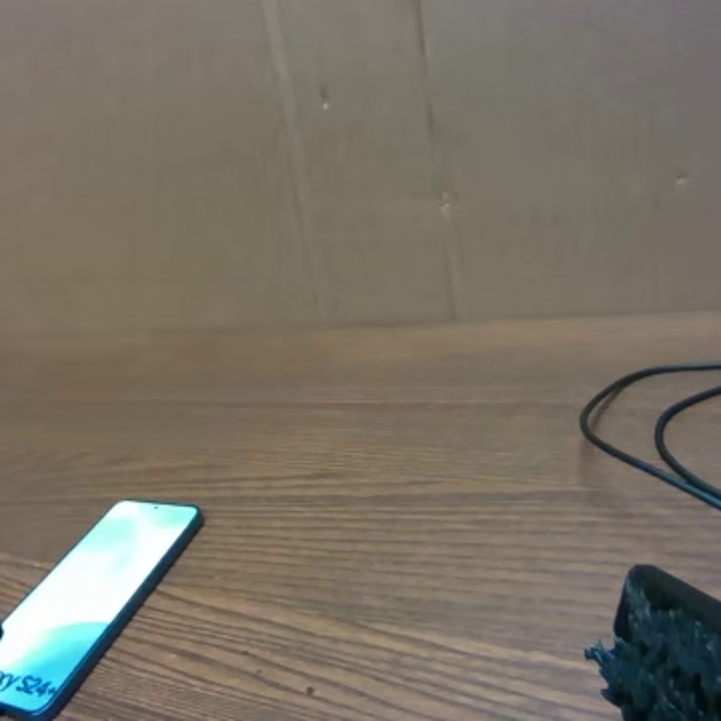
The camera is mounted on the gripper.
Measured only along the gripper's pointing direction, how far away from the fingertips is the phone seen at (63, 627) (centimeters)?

19.2 cm

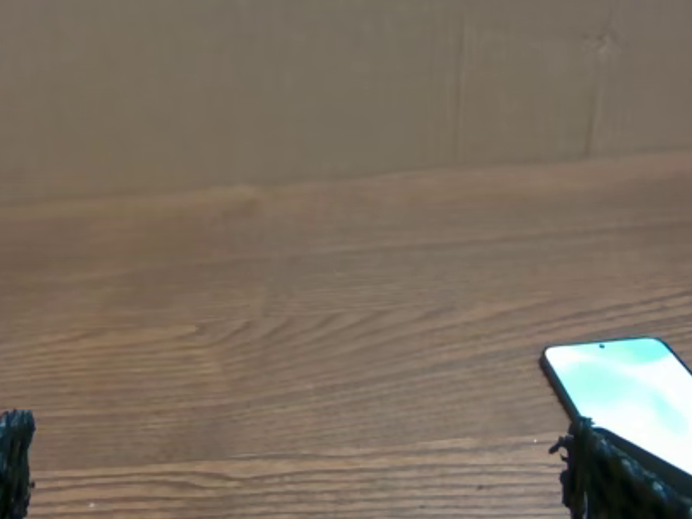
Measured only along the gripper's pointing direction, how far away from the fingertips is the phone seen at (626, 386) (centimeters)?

17.3 cm

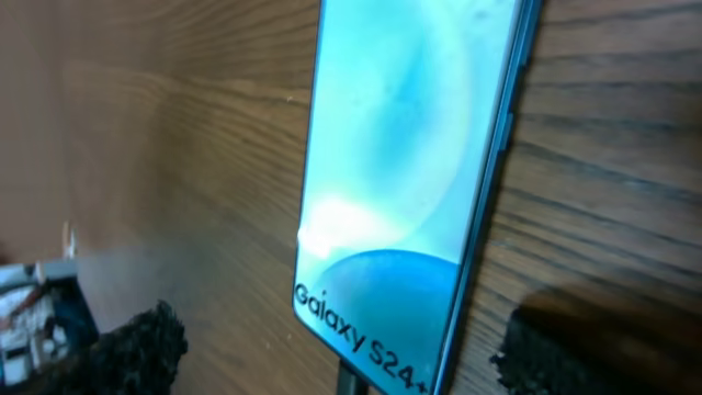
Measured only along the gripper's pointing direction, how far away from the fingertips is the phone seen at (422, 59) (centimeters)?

3.5 cm

